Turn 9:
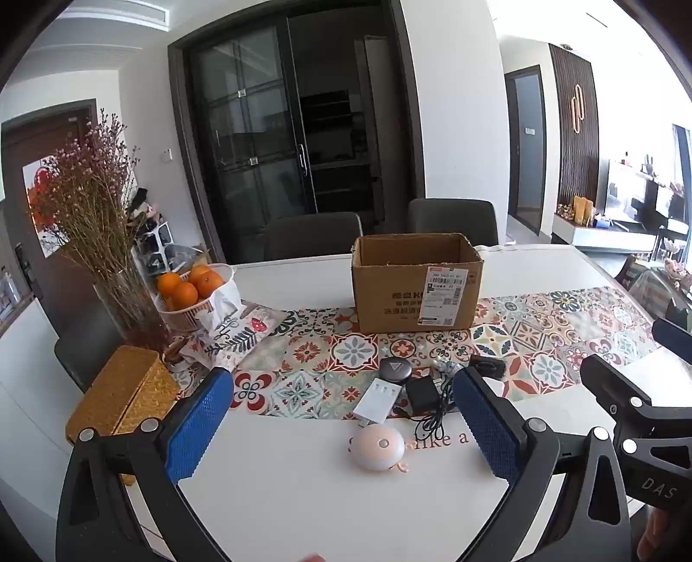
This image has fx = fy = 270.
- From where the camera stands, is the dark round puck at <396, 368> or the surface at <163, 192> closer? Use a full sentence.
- In the depth comparison of the dark round puck at <396, 368> and the surface at <163, 192>, the closer one is the dark round puck at <396, 368>.
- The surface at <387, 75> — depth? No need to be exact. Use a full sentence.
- Seen from the camera, the surface at <387, 75> lies at a depth of 1.29 metres.
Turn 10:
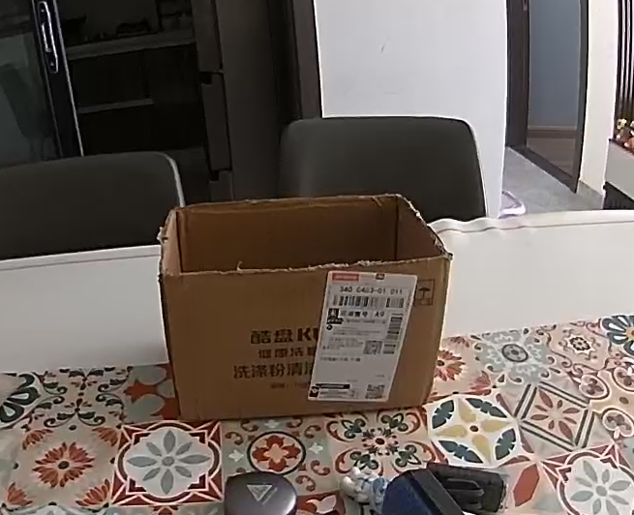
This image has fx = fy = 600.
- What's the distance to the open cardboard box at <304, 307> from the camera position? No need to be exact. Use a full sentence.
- The camera sees the open cardboard box at <304, 307> at a depth of 0.48 metres.
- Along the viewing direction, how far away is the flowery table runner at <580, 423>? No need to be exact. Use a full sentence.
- The flowery table runner at <580, 423> lies at roughly 0.53 metres from the camera.
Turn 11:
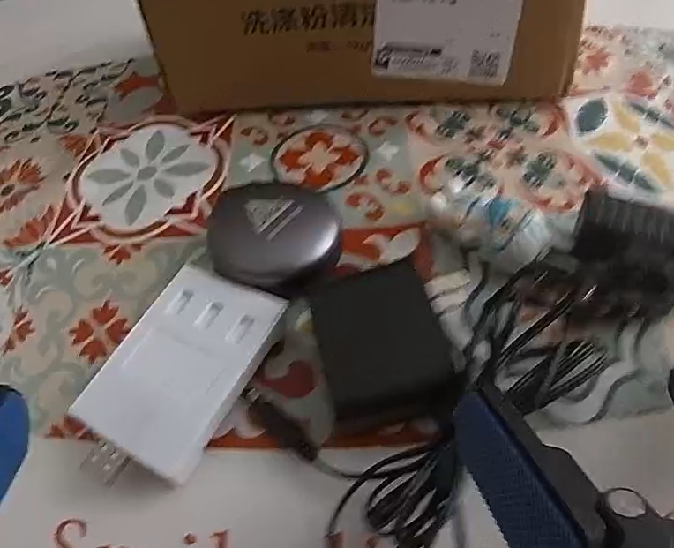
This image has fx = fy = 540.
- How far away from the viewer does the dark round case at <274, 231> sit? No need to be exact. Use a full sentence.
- From the lens, the dark round case at <274, 231> is about 0.21 metres away.
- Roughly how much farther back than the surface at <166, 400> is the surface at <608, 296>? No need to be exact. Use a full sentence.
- Relative to the surface at <166, 400>, the surface at <608, 296> is further back by 0.03 metres.
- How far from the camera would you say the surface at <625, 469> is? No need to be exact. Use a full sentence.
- Measured from the camera, the surface at <625, 469> is 0.16 metres away.
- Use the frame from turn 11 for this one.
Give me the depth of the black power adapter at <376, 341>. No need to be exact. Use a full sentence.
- The range from the camera to the black power adapter at <376, 341> is 0.17 metres.
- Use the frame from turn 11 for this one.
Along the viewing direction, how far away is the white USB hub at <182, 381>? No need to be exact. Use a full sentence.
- From the lens, the white USB hub at <182, 381> is about 0.18 metres away.
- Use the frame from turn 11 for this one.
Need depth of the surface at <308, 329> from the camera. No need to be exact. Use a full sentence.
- The range from the camera to the surface at <308, 329> is 0.21 metres.
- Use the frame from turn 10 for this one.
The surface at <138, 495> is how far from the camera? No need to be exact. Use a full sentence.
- Judging by eye, the surface at <138, 495> is 0.44 metres from the camera.
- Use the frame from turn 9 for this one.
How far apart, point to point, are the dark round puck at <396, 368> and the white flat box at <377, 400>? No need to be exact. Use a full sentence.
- The estimated distance from the white flat box at <377, 400> to the dark round puck at <396, 368> is 0.06 metres.
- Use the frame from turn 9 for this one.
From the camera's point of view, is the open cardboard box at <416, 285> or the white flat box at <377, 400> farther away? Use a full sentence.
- Of the white flat box at <377, 400> and the open cardboard box at <416, 285>, the one sitting further away is the open cardboard box.
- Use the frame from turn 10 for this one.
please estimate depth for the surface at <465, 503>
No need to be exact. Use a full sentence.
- Judging by eye, the surface at <465, 503> is 0.41 metres from the camera.
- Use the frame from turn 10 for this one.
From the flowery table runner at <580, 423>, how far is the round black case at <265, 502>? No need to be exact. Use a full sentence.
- The actual distance between the flowery table runner at <580, 423> and the round black case at <265, 502> is close to 0.32 metres.
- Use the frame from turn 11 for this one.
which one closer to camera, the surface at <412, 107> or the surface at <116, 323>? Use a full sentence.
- Of the surface at <412, 107> and the surface at <116, 323>, nearest the camera position is the surface at <116, 323>.
